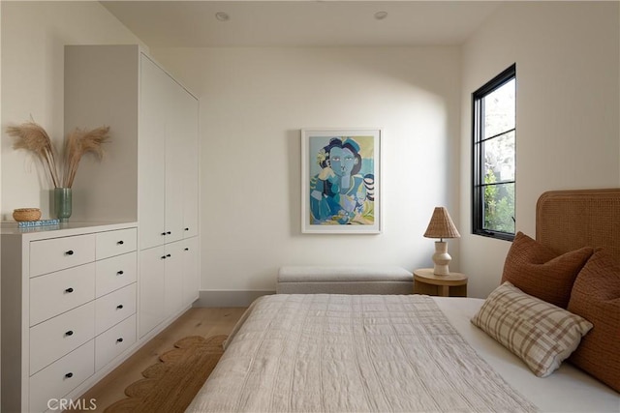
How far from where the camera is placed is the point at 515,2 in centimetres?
254

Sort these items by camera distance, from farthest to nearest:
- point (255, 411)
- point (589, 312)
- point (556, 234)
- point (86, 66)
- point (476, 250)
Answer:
point (476, 250) → point (86, 66) → point (556, 234) → point (589, 312) → point (255, 411)

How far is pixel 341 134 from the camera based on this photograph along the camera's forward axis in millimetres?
3498

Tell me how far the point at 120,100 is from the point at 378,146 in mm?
2431

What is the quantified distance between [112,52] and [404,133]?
9.12ft

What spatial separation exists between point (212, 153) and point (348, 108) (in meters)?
1.57

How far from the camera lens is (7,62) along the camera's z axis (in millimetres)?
1981

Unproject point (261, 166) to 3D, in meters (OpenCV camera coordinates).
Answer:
(-0.54, -0.44, 3.54)

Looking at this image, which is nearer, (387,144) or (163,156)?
(163,156)

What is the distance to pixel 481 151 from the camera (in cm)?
320

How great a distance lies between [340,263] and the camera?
3555mm

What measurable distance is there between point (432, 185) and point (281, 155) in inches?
67.0

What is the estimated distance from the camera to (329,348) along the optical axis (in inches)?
51.4

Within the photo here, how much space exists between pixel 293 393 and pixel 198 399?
280 mm

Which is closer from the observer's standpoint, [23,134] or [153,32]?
[23,134]

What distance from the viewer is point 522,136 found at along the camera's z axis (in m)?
2.41

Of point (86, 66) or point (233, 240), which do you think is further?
point (233, 240)

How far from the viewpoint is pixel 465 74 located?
3.41m

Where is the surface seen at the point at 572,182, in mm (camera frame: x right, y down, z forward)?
(1568, -145, 1918)

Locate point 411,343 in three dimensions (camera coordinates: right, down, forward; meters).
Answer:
(0.43, 0.58, 1.36)

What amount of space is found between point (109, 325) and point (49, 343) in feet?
1.56

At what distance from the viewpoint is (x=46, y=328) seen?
1629mm

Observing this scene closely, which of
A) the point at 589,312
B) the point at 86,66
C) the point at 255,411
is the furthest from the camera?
the point at 86,66
